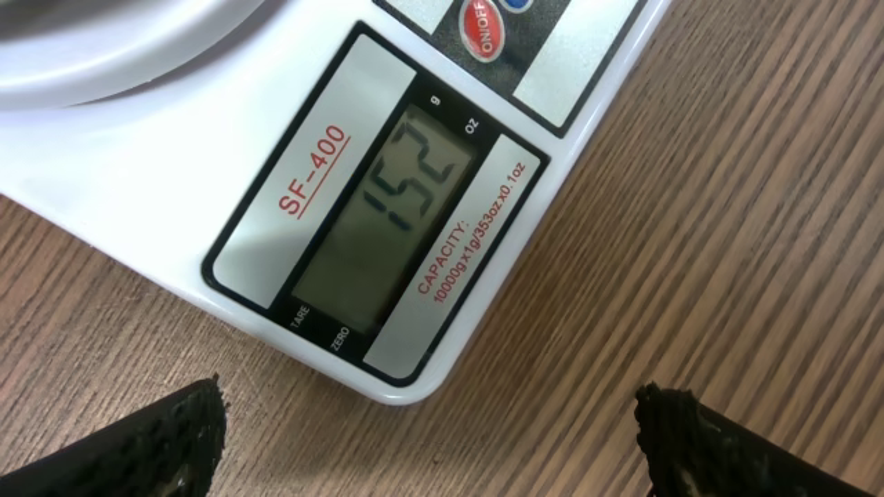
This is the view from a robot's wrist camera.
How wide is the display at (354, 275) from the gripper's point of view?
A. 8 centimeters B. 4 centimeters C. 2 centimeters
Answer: C
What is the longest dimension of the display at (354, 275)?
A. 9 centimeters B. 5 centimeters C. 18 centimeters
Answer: B
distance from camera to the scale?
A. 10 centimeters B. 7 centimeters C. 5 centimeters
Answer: A
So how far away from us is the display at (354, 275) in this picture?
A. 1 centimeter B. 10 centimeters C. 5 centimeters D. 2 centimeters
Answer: B
